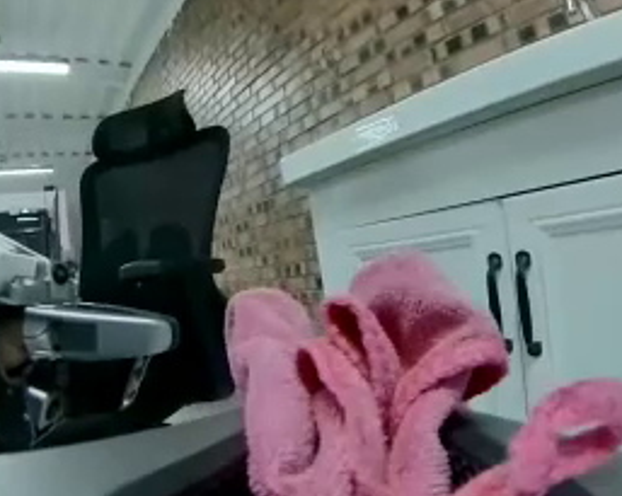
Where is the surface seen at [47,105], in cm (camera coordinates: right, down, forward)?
(-309.6, -158.1, 364.5)

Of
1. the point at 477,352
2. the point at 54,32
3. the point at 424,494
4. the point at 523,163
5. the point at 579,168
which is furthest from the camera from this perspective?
the point at 54,32

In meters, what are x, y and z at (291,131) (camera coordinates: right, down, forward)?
(-0.084, -0.466, 1.426)

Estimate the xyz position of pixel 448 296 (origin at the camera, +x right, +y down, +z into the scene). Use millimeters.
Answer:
(39, 14, 98)

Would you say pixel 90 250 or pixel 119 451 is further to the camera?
pixel 90 250

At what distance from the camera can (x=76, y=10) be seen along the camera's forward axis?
8.017 ft

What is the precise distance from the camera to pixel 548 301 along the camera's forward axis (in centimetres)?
36.2

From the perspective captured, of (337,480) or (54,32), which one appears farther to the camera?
(54,32)

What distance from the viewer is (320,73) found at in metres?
1.25

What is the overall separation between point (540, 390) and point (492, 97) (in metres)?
0.35

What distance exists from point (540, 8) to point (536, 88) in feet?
2.02

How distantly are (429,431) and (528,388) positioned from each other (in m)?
0.41

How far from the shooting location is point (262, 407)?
0.294 ft

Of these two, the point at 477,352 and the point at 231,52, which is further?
the point at 231,52

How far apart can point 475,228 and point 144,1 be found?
3260 millimetres

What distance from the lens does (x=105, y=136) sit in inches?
41.01

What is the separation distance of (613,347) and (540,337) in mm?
83

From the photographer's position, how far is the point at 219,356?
678 mm

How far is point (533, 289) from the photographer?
1.219 feet

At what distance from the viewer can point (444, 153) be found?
17.29 inches

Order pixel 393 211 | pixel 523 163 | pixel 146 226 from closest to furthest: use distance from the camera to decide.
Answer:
pixel 523 163
pixel 393 211
pixel 146 226

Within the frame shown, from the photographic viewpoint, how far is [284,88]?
1434 mm

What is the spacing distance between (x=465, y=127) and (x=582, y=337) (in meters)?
0.28
